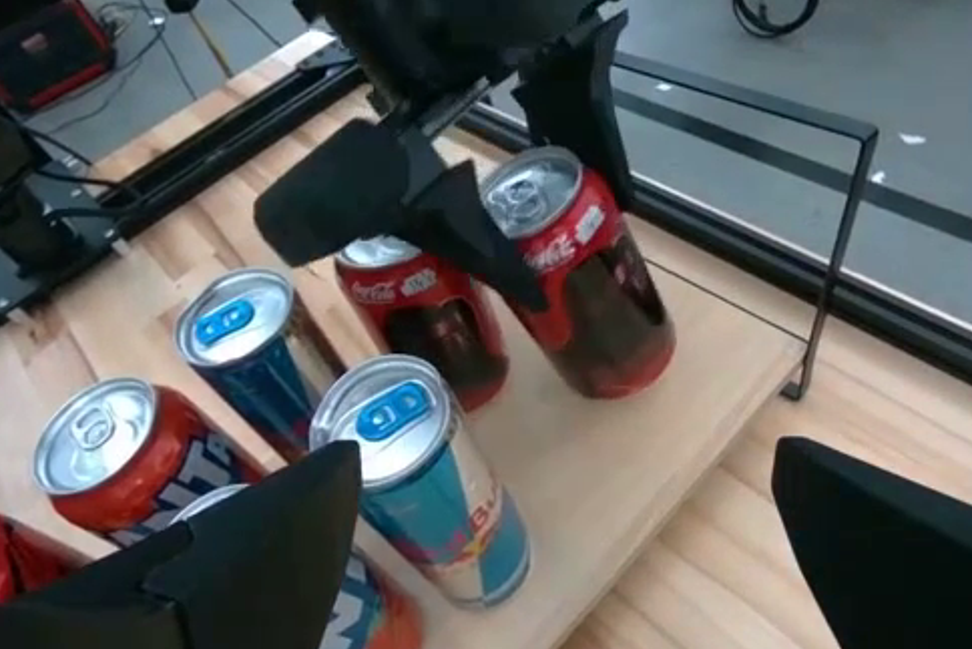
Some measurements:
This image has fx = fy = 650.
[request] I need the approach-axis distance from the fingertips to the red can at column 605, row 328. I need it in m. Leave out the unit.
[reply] 0.185
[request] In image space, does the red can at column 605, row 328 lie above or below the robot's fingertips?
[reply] above
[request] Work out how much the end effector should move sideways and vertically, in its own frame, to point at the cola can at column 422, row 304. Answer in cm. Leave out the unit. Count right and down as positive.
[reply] (-5.1, 2.9)
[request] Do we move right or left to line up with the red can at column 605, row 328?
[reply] right
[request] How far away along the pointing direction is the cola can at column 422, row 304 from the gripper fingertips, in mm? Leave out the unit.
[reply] 191
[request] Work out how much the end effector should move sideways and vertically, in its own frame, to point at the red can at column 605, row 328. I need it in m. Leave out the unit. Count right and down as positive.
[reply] (0.032, 0.039)
